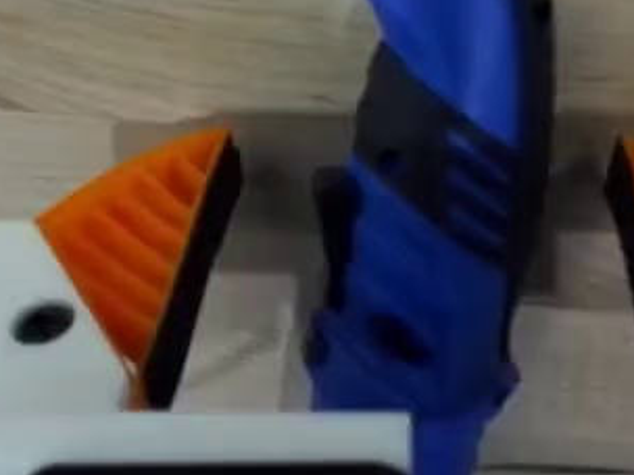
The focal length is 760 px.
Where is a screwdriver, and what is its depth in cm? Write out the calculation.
Location: (443, 182)
Endpoints: (323, 210), (533, 242)
Apparent span = sqrt((533 - 323)^2 + (242 - 210)^2) = 212 px
Physical span ≈ 5.0 cm
Distance = focal length * physical span / apparent span = 760 * 5.0 / 212 = 17.9 cm
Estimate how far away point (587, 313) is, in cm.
21.9
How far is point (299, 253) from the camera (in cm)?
21.4
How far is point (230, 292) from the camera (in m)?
0.22
